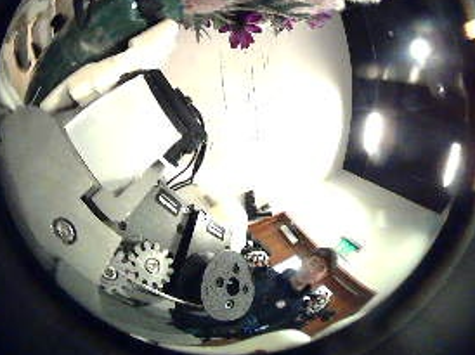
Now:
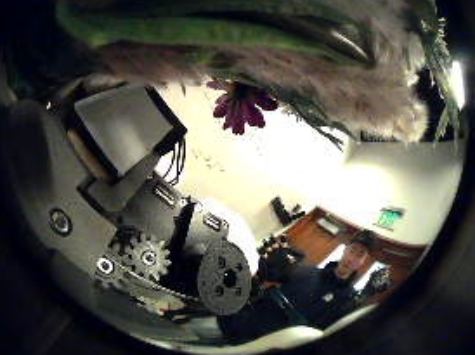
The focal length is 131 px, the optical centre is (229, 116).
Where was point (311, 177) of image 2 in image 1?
[287, 183]
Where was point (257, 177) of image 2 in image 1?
[241, 165]
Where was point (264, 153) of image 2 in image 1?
[256, 145]
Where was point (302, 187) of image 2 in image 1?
[276, 190]
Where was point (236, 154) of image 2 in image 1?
[230, 137]
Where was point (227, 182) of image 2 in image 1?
[212, 161]
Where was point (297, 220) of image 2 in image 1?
[261, 219]
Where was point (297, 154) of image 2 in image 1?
[284, 158]
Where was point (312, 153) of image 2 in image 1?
[297, 161]
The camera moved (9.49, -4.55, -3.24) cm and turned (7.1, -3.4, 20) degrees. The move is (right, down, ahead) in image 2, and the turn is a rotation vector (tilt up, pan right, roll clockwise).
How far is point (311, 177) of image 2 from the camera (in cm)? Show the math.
Match in image 1: (287, 183)
Lens distortion: too large to triangulate
Estimated depth ≈ 128.9 cm
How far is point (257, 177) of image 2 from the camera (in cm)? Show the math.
Match in image 1: (241, 165)
Lens distortion: too large to triangulate
Estimated depth ≈ 114.3 cm
